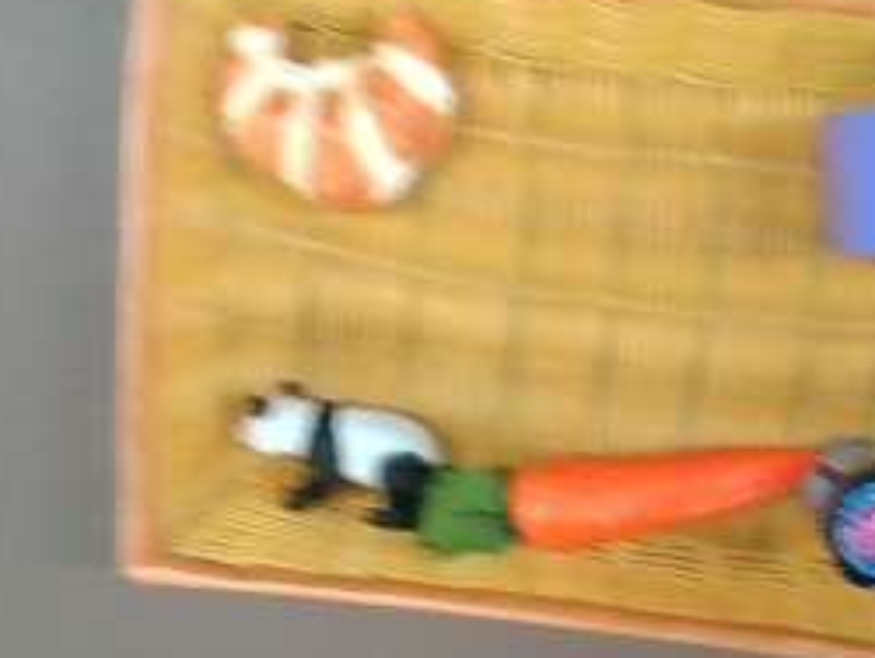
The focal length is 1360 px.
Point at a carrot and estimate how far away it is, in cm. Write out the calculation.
Pixel: (589, 498)
Endpoints: (508, 505), (791, 489)
Apparent size = sqrt((791 - 508)^2 + (505 - 489)^2) = 283 px
Actual size ≈ 13.0 cm
Depth = focal length * actual size / apparent size = 1360 * 13.0 / 283 = 62.5 cm
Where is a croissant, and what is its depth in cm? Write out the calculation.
Pixel: (348, 131)
Endpoints: (222, 121), (456, 103)
Apparent size = sqrt((456 - 222)^2 + (121 - 103)^2) = 235 px
Actual size ≈ 10.1 cm
Depth = focal length * actual size / apparent size = 1360 * 10.1 / 235 = 58.5 cm
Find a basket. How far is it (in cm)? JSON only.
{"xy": [607, 274], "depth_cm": 63.1}
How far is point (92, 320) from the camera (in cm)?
64.0
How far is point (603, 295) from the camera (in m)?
0.632
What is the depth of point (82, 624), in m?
0.663
